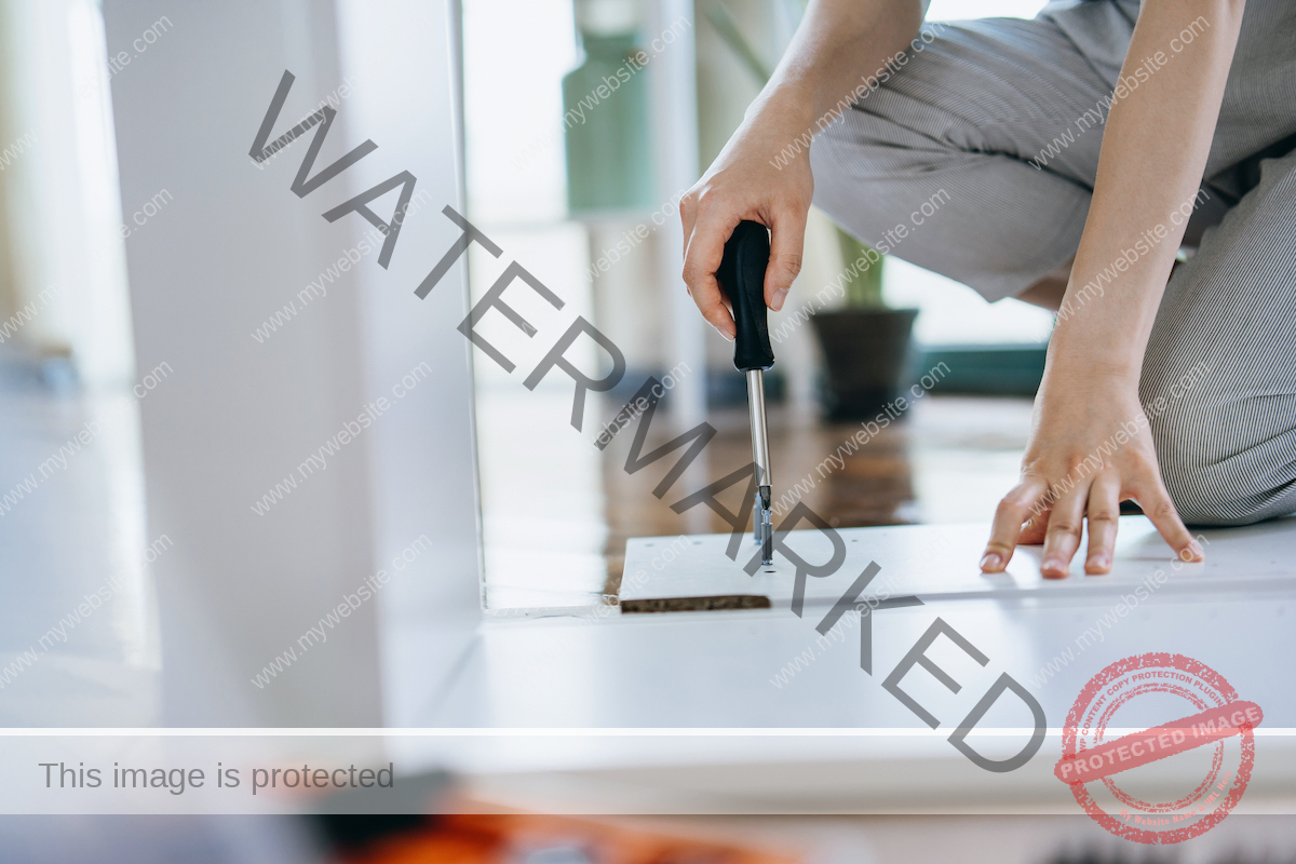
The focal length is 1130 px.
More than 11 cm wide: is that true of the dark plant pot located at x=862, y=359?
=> Yes.
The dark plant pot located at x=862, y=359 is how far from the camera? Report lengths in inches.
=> Roughly 54.2 in from the viewpoint.
